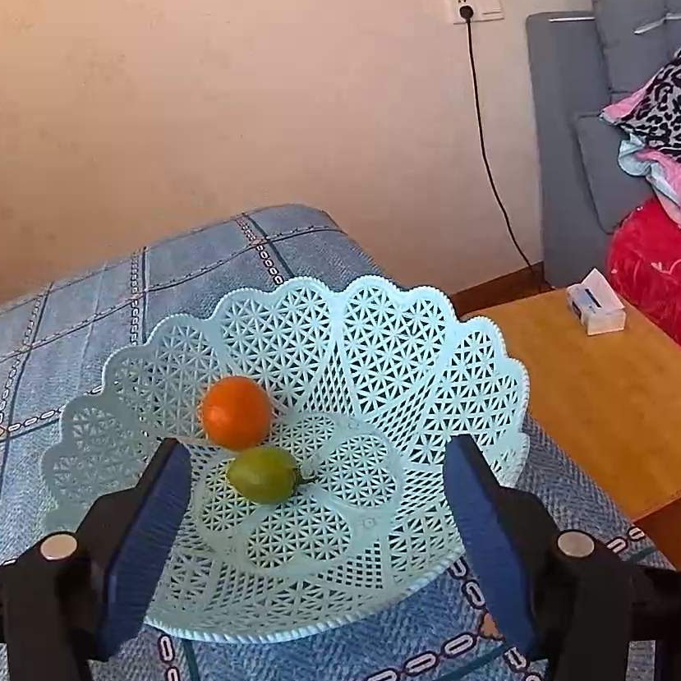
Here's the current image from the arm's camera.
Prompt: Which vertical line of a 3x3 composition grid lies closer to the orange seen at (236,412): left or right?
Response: left

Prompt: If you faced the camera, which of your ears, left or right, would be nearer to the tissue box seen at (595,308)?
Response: left

